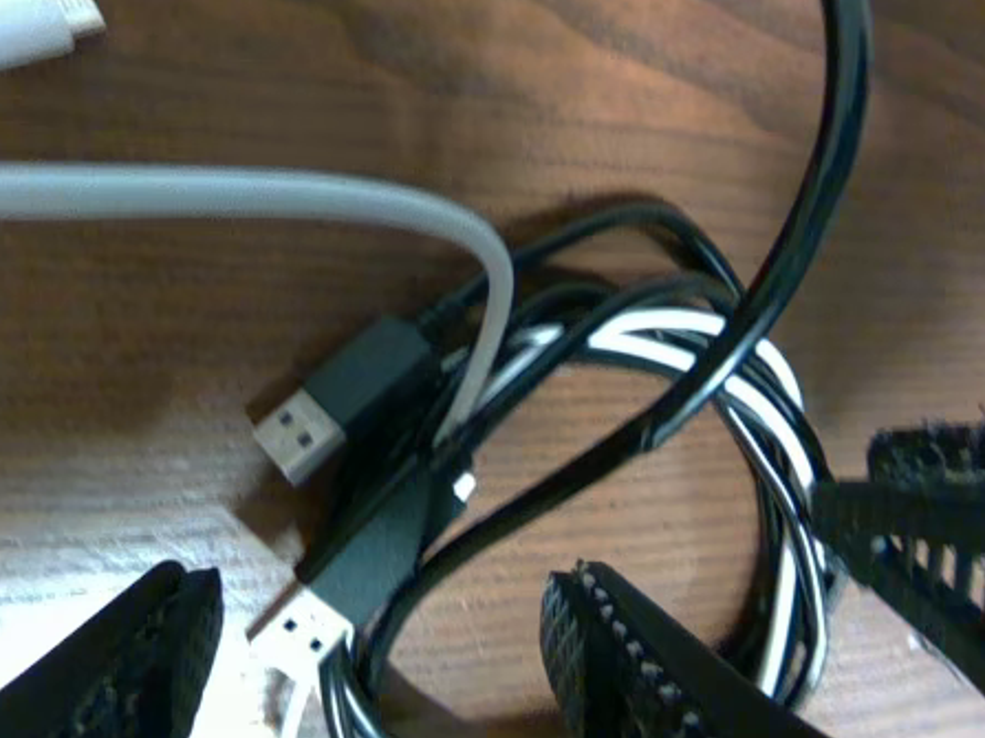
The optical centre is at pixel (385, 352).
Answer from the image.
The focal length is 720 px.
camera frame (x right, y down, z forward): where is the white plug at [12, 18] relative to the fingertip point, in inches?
-2.1, -3.2, 0.3
